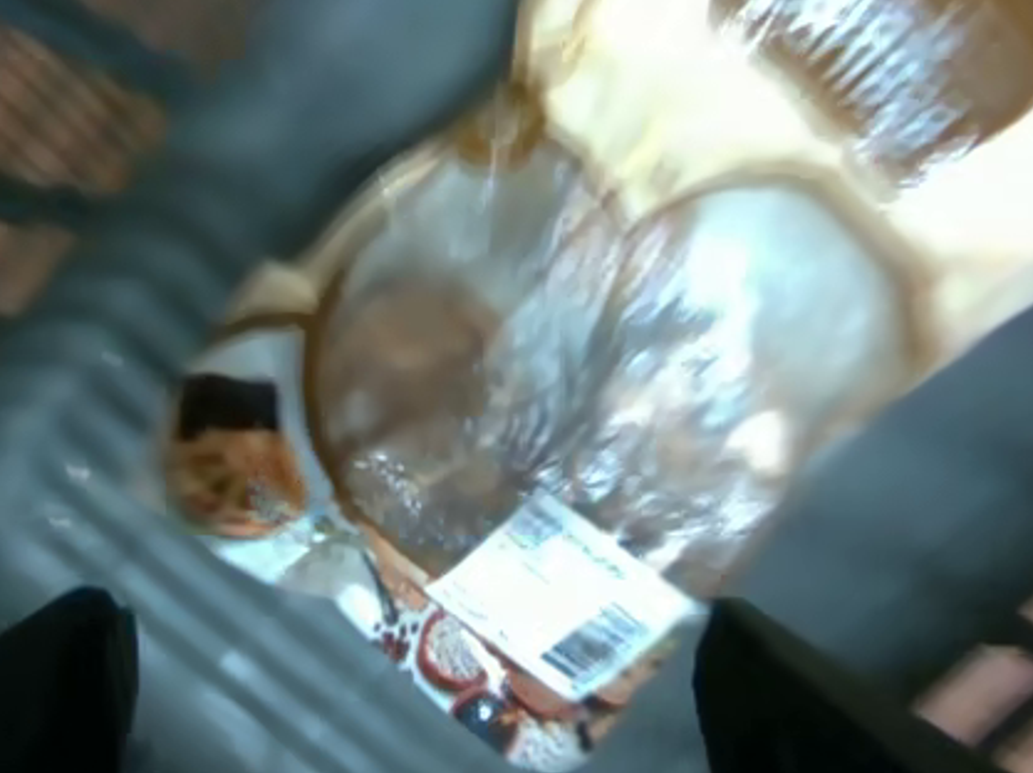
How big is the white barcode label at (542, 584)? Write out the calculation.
Real span ~ 4.6 cm
Edges: (487, 542), (638, 658)
Span in pixels = sqrt((638 - 487)**2 + (658 - 542)**2) = 190 px
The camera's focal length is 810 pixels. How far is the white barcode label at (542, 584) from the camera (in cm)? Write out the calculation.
Distance = focal length * real span / span in pixels = 810 * 4.6 / 190 = 19.6 cm
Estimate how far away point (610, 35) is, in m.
0.170
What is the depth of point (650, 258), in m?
0.177
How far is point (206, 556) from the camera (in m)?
0.217
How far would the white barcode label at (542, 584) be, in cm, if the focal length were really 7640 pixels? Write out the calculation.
Distance = focal length * real span / span in pixels = 7640 * 4.6 / 190 = 185.0 cm
